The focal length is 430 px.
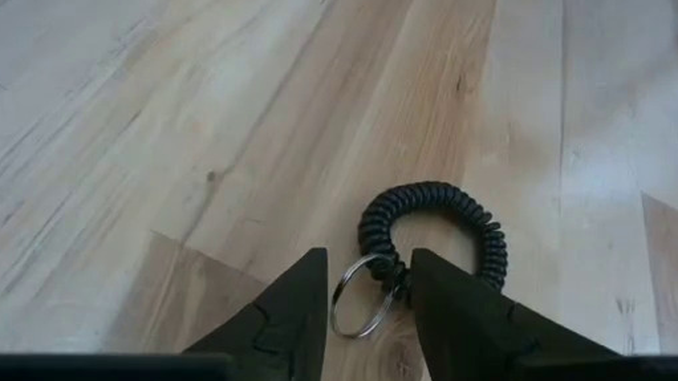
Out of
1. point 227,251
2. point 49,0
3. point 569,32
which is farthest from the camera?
point 569,32

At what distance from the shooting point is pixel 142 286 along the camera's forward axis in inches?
4.24

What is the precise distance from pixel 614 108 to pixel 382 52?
0.135 meters

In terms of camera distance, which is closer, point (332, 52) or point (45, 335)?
point (45, 335)

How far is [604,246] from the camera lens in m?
0.172

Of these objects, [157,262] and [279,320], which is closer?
[279,320]

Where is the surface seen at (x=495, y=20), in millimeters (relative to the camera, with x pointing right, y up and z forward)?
(85, 92, 234)

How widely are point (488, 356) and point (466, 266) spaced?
81 millimetres

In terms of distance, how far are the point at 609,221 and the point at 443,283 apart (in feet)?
0.440

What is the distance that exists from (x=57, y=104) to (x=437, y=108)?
0.137 metres

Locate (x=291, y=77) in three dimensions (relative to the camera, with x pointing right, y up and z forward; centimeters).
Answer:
(-1.8, 4.2, 16.2)

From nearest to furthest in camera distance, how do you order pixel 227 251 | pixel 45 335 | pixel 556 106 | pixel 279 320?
pixel 279 320
pixel 45 335
pixel 227 251
pixel 556 106

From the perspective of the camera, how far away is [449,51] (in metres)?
0.205

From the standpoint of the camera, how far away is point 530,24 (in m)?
0.245

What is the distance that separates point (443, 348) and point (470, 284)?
0.014m

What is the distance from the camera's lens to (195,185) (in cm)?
12.7

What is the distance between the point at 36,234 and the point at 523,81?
8.23 inches

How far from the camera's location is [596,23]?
275mm

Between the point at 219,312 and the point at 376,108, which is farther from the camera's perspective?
the point at 376,108

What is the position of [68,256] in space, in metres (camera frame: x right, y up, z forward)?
(-0.068, -0.017, 0.105)

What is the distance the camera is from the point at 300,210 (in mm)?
134

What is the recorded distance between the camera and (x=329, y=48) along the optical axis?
0.584ft

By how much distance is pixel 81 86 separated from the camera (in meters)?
0.131
